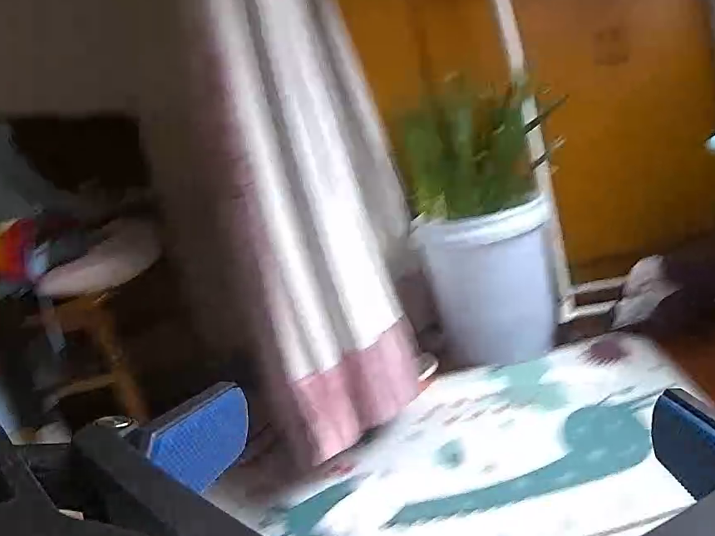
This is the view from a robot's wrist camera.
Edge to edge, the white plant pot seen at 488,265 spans 0.29 metres.
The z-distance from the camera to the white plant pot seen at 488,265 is 1.38 metres.
